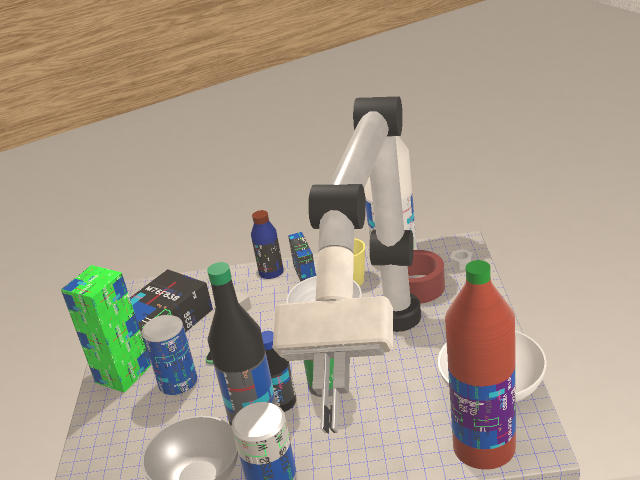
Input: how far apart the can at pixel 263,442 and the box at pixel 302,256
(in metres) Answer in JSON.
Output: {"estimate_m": 0.49}
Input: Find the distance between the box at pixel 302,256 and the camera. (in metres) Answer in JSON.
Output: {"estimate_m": 1.52}
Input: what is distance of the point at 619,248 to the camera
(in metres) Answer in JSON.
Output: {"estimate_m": 3.00}
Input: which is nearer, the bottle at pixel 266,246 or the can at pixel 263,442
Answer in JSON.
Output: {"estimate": "can"}
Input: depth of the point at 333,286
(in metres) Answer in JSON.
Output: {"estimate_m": 1.02}
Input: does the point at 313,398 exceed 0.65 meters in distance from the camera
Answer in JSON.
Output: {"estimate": true}
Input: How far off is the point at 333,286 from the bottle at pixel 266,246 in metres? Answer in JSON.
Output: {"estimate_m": 0.56}
